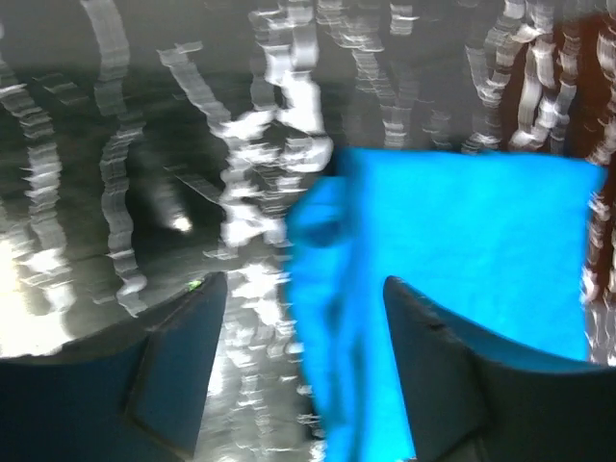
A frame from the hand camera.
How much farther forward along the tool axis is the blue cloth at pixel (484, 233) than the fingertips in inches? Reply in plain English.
3 inches in the pointing direction.
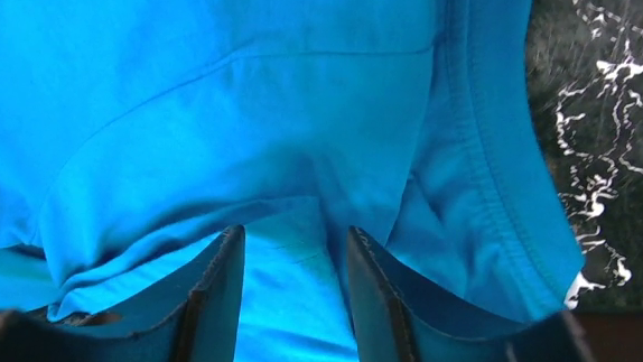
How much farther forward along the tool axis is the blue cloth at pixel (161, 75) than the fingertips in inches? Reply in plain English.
2 inches in the pointing direction.
